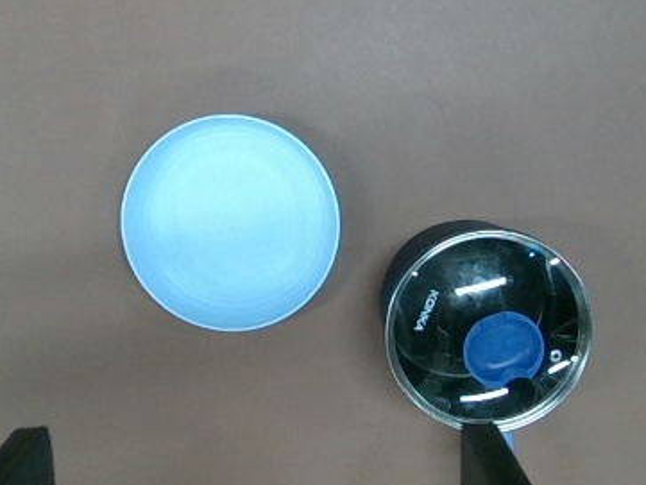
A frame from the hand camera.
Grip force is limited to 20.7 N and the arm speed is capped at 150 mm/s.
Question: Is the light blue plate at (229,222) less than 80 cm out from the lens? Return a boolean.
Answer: True

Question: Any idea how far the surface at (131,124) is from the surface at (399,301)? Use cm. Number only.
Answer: 29.4

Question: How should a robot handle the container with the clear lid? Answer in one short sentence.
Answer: Grip it gently by its sides and keep it level so the lid stays on.

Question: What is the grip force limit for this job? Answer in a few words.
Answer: 20.7 N

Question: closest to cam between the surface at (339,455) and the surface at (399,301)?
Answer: surface at (399,301)

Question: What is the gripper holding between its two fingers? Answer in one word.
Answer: Nothing

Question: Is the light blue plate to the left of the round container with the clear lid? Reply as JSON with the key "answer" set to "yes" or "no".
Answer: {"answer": "yes"}

